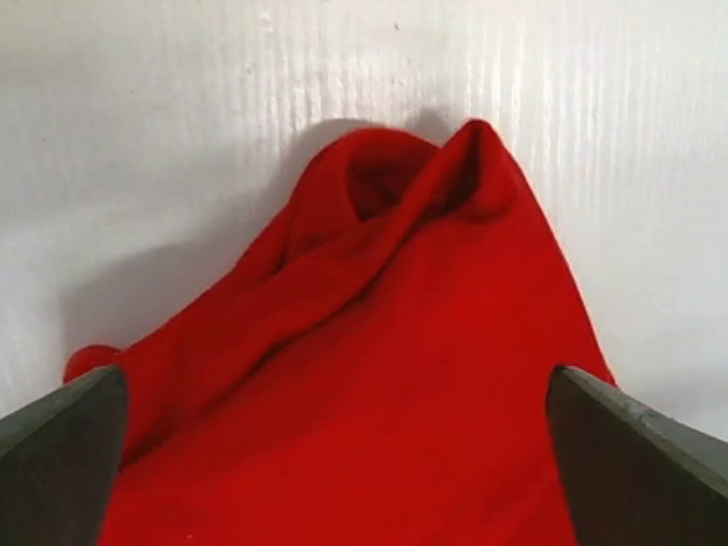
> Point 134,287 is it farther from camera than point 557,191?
nope
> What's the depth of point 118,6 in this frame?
~7.4 inches
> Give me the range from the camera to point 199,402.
~8.3 inches
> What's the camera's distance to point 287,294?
~8.2 inches
